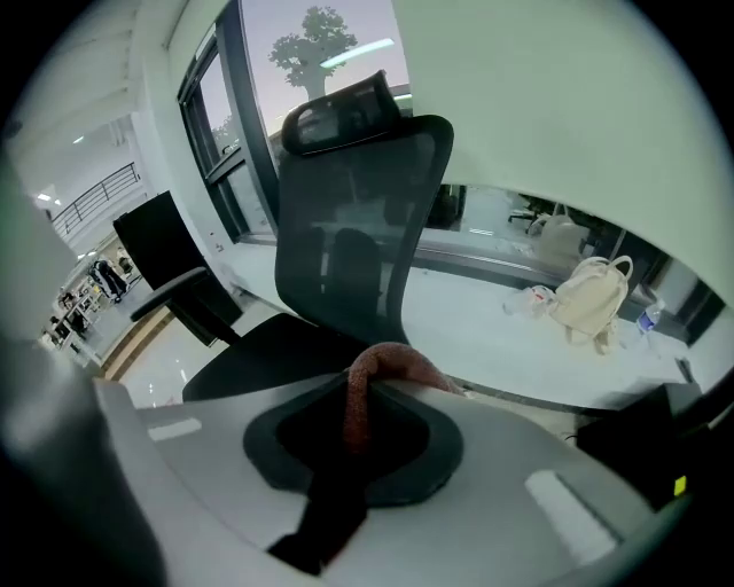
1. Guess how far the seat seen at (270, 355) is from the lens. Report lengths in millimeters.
442 mm
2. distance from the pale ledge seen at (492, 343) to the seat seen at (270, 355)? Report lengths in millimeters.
658 mm
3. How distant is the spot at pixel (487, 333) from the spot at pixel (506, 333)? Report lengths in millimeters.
61 mm
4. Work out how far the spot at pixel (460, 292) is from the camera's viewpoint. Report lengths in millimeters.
586 mm
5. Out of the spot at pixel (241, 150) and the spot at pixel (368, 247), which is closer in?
the spot at pixel (368, 247)
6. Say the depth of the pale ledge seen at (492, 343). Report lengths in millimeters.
435 mm
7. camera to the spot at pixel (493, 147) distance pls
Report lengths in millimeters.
282 mm
